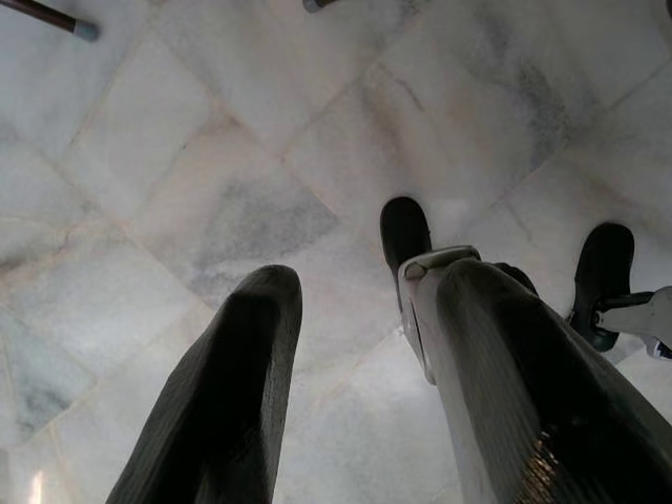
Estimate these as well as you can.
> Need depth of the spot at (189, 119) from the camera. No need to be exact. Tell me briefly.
Maybe 659 mm.
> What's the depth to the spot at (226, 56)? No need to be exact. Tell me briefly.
Around 644 mm.
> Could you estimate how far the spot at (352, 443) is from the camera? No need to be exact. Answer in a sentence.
The depth is 705 mm.
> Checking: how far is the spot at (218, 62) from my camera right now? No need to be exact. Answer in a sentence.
The camera is 646 mm from the spot at (218, 62).
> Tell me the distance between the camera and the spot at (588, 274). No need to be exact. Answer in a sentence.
It's about 629 mm away.
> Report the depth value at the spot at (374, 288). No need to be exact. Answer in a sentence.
The depth is 672 mm.
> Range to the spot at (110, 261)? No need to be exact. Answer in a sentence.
I'd estimate 699 mm.
